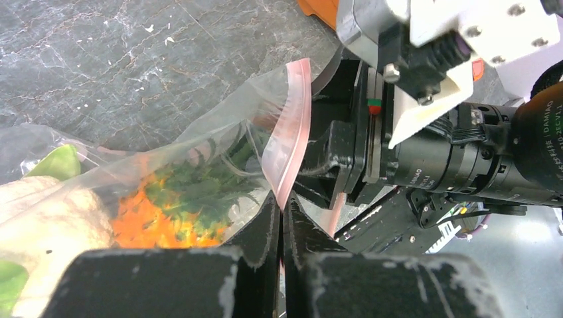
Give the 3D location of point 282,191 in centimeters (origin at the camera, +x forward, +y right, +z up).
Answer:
(13.7, -0.2, -1.5)

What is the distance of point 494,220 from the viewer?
54.7 centimetres

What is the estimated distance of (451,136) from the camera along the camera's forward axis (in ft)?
0.487

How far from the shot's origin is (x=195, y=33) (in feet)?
1.195

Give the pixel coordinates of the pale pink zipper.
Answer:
[289, 142]

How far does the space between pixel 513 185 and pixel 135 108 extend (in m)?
0.353

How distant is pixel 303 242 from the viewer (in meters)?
0.081

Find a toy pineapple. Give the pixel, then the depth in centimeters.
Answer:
[135, 222], 28.3 centimeters

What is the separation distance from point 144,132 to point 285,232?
0.295 m

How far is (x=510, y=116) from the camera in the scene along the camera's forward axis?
0.151m

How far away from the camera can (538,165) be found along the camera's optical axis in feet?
0.412

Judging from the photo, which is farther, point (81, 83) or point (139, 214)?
point (81, 83)

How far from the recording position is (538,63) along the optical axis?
1.869ft

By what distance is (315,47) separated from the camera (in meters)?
0.431

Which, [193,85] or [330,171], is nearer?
[330,171]

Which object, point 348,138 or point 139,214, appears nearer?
point 348,138

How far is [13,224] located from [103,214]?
6.2cm

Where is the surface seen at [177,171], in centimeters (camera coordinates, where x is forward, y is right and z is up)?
(32.0, -12.1, -1.3)

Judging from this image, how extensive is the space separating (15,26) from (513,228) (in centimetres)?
82.9
